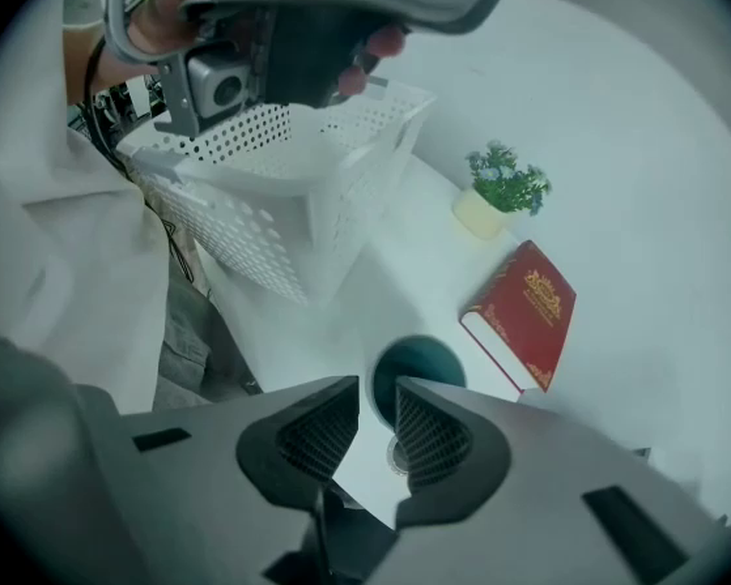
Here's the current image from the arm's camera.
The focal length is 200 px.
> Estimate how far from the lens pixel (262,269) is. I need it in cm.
19.0
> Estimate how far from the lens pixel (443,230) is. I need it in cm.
37.2
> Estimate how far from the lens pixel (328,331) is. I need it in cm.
26.0
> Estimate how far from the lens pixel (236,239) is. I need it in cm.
14.8
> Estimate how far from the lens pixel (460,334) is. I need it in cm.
28.7
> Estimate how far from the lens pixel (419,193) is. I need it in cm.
40.8
